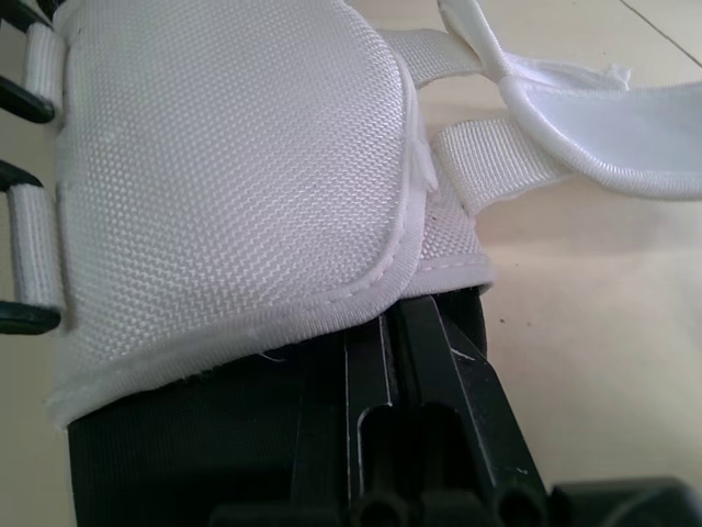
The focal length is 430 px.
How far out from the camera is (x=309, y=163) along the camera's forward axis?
7.7cm

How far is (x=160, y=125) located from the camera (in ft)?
0.259

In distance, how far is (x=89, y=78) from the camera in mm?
85

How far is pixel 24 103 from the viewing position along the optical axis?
0.080 meters

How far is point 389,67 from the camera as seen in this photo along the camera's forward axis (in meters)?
0.092

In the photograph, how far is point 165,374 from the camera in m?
0.067

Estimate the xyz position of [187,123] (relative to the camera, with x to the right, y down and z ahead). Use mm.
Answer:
(-31, -26, 79)

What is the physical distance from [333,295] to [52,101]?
0.219ft

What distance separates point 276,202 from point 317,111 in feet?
0.077

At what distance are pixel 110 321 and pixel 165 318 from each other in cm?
1.0

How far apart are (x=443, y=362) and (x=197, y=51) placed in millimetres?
76

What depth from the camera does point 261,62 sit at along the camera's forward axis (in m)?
0.087

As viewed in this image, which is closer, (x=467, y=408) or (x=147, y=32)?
(x=467, y=408)

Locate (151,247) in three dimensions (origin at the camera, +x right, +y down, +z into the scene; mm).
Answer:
(-33, -3, 71)

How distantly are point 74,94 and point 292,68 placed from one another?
4.3 centimetres

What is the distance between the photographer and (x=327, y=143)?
8.0cm

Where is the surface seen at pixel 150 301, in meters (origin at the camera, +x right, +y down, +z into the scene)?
(-0.032, 0.006, 0.068)

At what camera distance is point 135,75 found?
8.4 cm

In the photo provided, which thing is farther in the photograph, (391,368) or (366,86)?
(366,86)
